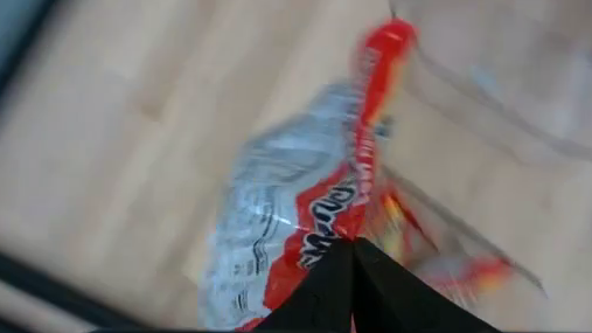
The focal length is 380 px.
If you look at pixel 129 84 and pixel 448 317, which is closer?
pixel 448 317

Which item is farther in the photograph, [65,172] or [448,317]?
[65,172]

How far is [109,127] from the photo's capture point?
0.41 meters

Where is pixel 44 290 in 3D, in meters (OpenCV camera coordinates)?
(-0.248, 0.123, 0.376)

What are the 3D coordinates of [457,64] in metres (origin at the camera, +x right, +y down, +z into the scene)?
(0.184, -0.116, 0.428)

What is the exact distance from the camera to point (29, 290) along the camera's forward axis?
1.231 feet

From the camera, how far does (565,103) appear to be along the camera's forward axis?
1.398 feet

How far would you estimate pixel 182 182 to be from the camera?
40.5 cm

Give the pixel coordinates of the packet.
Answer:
(287,219)

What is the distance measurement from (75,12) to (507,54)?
484 mm

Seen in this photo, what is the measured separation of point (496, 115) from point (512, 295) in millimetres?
202

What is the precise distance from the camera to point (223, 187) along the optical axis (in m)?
0.41

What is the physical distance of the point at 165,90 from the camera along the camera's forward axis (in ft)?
1.37

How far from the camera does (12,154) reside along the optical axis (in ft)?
1.32

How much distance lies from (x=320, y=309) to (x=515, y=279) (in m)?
0.42

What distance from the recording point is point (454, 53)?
0.43 meters

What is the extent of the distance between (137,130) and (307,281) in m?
0.38
